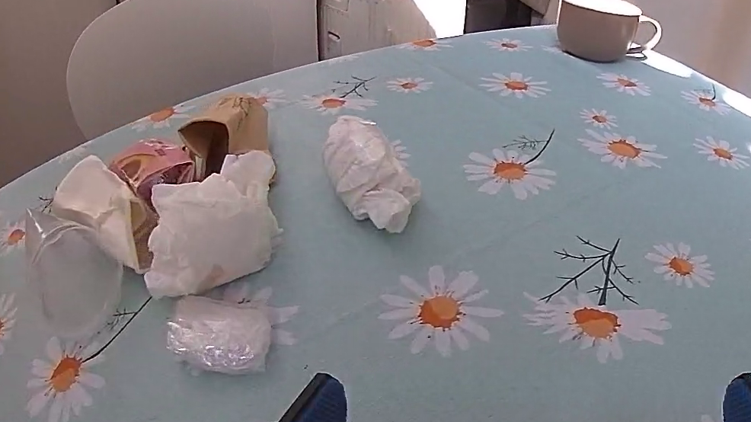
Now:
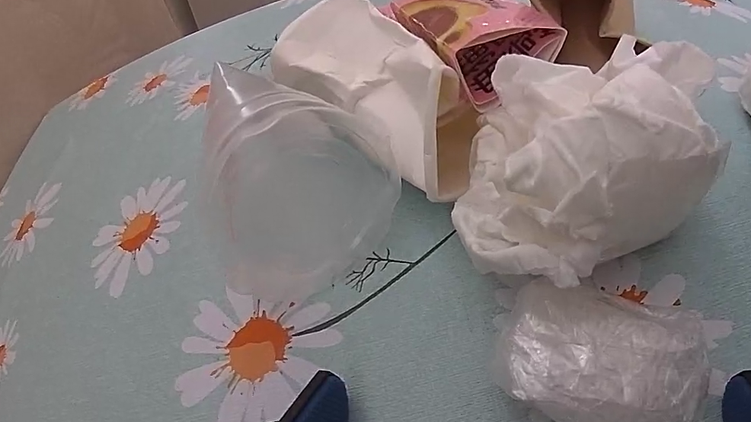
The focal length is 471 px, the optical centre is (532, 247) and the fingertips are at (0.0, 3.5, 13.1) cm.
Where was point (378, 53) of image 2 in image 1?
[107, 194]
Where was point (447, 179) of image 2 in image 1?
[143, 260]
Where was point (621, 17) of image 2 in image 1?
[243, 140]
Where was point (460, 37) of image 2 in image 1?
[139, 179]
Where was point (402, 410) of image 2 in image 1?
[137, 389]
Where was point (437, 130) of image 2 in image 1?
[135, 233]
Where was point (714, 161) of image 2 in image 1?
[254, 214]
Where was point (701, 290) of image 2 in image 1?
[283, 292]
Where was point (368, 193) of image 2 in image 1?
[109, 276]
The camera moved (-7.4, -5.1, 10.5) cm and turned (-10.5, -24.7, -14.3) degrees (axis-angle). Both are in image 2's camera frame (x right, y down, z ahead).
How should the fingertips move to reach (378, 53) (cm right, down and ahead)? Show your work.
In image 1: (107, 194)
Lens distortion: too large to triangulate
Depth by eye ~ 14.9 cm
Right of the camera ~ -5.4 cm
Down from the camera ~ -6.8 cm
Offset = (right, down, depth) - fingertips = (-5.4, -6.8, 14.9) - (0.0, 3.5, 13.1) = (-5.4, -10.3, 1.8) cm
If I closed now, would that point be between the fingertips? no
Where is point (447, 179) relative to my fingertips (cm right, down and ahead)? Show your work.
In image 1: (143, 260)
Lens distortion: too large to triangulate
Depth by eye ~ 13.5 cm
Right of the camera = (x - centre x) * depth / focal length = (447 - 532) * 13.5 / 471 = -2.4 cm
Down from the camera = (y - centre y) * depth / focal length = (179 - 247) * 13.5 / 471 = -1.9 cm
Offset = (right, down, depth) - fingertips = (-2.4, -1.9, 13.5) - (0.0, 3.5, 13.1) = (-2.4, -5.4, 0.4) cm
If I closed now, would that point be between the fingertips? no
